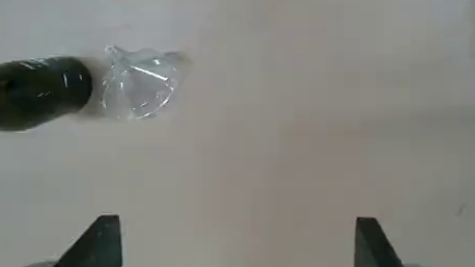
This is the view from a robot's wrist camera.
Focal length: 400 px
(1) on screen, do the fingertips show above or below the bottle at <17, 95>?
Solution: The fingertips appear below the bottle at <17, 95> in the image.
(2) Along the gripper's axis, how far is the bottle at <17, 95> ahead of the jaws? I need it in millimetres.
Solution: Close to 300 mm.
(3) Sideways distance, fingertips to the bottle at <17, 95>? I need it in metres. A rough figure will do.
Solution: Something like 0.28 m to the left.
